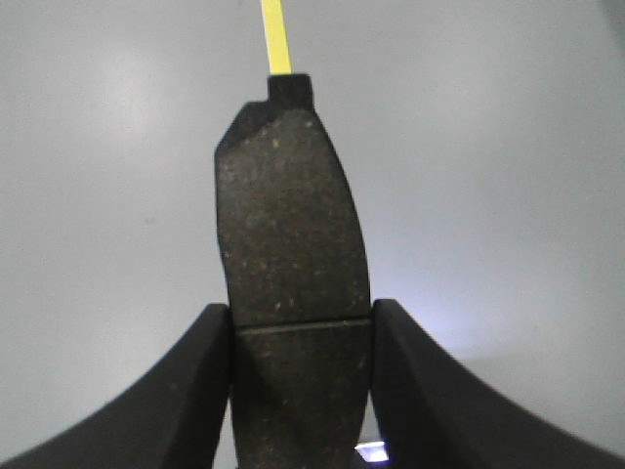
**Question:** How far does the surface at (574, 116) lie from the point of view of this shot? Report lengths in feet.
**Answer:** 4.3

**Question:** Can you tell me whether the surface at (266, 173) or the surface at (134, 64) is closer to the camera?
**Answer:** surface at (266, 173)

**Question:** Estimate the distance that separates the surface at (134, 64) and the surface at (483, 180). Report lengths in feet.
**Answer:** 3.0

